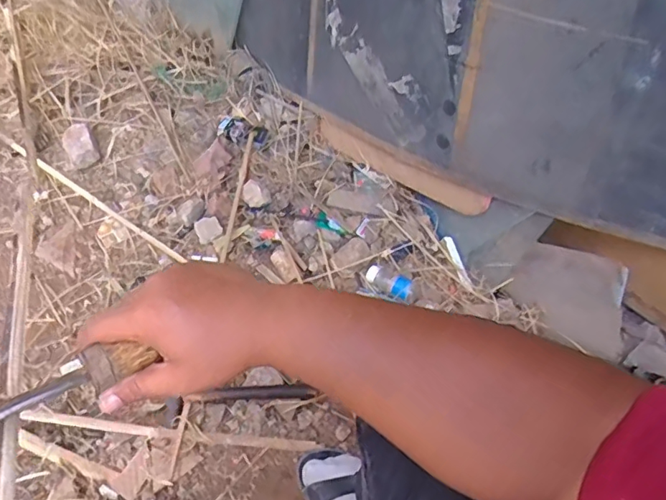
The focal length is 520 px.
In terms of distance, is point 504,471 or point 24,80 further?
point 24,80

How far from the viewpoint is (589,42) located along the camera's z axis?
693mm

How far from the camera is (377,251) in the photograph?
1024mm

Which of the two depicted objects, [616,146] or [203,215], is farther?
[203,215]

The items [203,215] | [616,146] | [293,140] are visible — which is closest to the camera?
[616,146]

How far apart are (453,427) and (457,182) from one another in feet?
2.31

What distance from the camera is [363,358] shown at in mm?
331

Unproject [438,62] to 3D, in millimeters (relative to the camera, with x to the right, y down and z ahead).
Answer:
(178, -314, 878)

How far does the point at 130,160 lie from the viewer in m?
1.16

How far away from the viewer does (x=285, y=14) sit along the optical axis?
1.21 m

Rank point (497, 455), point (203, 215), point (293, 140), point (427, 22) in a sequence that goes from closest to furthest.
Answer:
point (497, 455), point (427, 22), point (203, 215), point (293, 140)

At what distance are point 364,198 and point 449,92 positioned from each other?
278 mm

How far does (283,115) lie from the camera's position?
125.1 cm

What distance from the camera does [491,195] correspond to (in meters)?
0.93

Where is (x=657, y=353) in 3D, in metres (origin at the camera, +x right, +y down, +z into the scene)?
(0.569, 0.180, 0.917)

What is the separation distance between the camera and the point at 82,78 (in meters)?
1.28

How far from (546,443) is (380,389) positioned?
0.10m

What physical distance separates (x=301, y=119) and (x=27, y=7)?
29.83 inches

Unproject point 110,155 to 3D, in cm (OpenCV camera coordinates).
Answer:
(-49.8, -21.1, 117.2)

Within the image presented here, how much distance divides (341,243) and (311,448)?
400mm

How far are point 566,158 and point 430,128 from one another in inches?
9.35

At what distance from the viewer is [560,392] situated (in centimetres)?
29.2

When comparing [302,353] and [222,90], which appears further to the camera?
[222,90]
